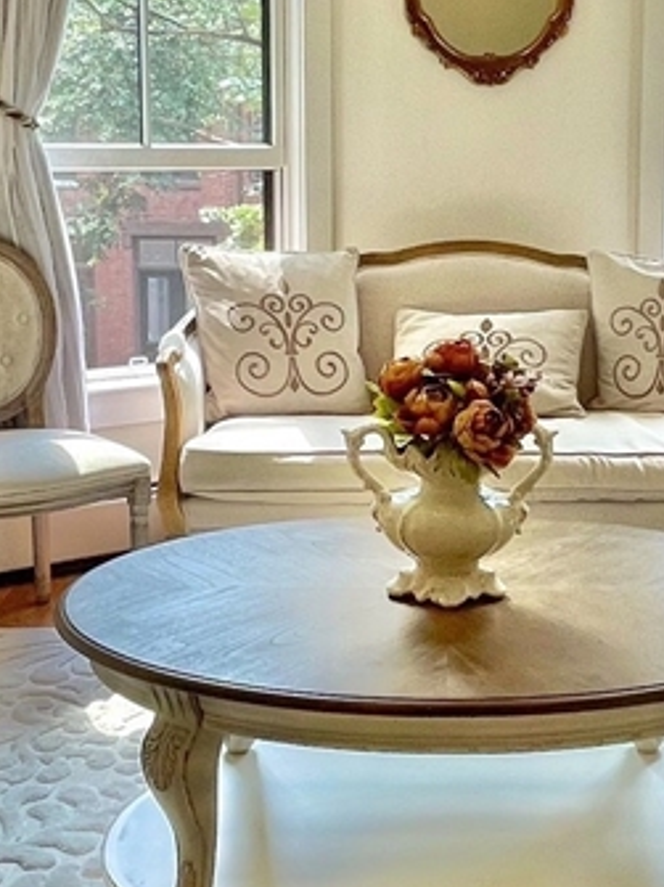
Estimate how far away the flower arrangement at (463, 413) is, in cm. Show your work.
Edge pixels: (372, 409), (534, 409)
Physical size ≈ 25.7 cm
Apparent size = 534 − 372 = 162 px
Focal length ≈ 1380 px
Distance = focal length × physical size ÷ apparent size = 1380 × 25.7 ÷ 162 = 218.9 cm
